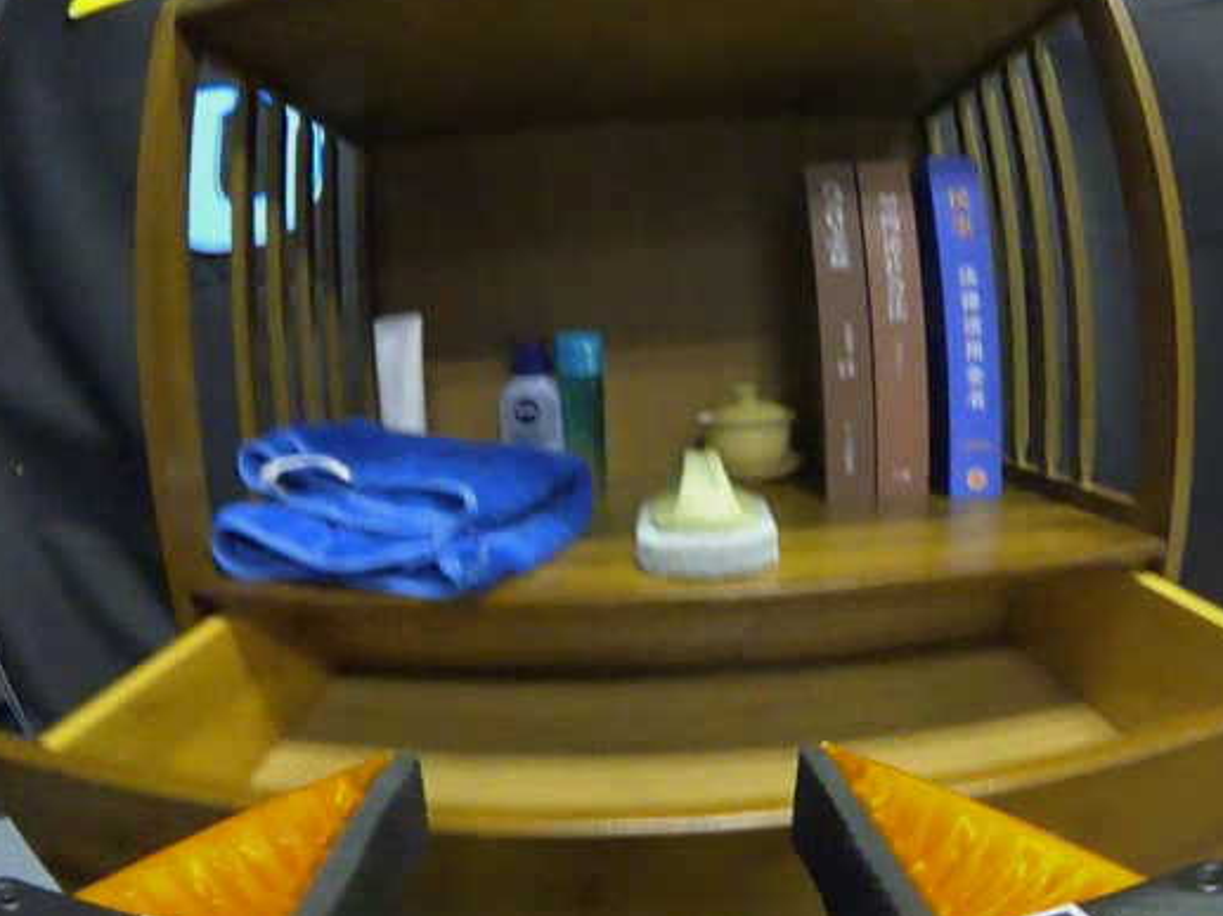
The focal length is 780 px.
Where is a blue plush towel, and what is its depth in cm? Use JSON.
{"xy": [417, 517], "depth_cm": 38.1}
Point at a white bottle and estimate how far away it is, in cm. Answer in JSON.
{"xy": [533, 391], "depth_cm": 64.0}
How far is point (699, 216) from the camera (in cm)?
65.9
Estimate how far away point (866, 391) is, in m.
0.508
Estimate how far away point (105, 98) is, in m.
0.933
